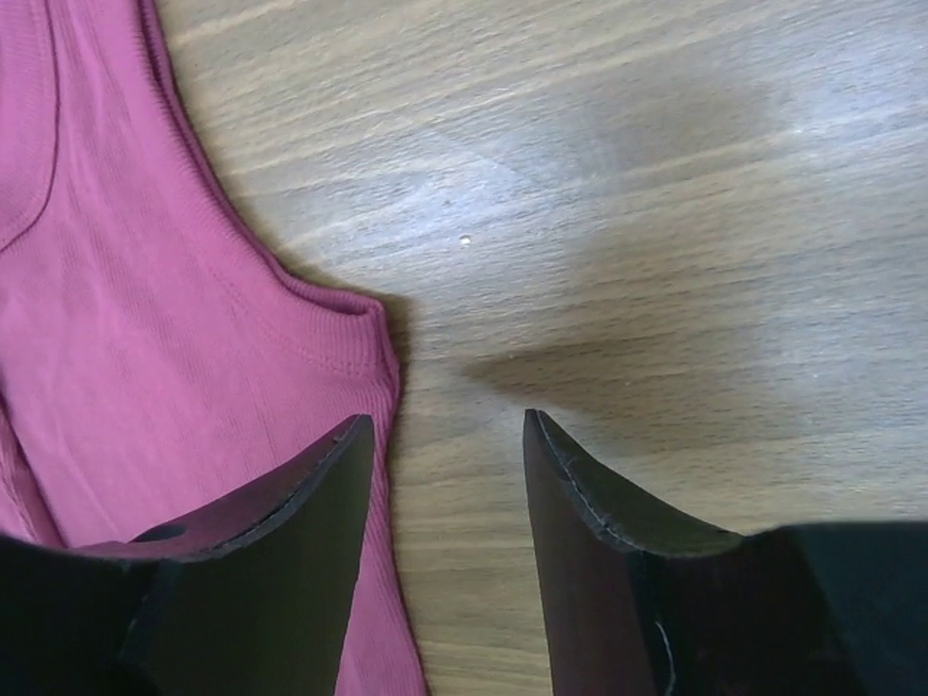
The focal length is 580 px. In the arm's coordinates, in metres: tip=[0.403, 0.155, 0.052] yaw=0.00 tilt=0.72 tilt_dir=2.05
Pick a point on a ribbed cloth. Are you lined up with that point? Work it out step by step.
Ribbed cloth: at (171, 366)
Where the gripper would land if it went straight down: (479, 397)
Gap right in the image: about -0.123 m
Gap up in the image: about -0.001 m
Image right, in the arm's axes = (cos(yaw), sin(yaw)) = (cos(0.00), sin(0.00)) = (1.000, 0.000)
Image up, in the arm's axes = (-sin(yaw), cos(yaw)) = (0.000, 1.000)
Move = gap right * image right + gap up * image up = -0.123 * (1.000, 0.000) + (-0.001) * (0.000, 1.000) = (-0.123, -0.001) m
Target = tip + move = (0.403, 0.155) + (-0.123, -0.001) = (0.280, 0.154) m
Distance to move = sqrt((-0.123)^2 + (-0.001)^2) = 0.123 m
Lined up (within 0.02 m)? 0.123 >= 0.02, so no
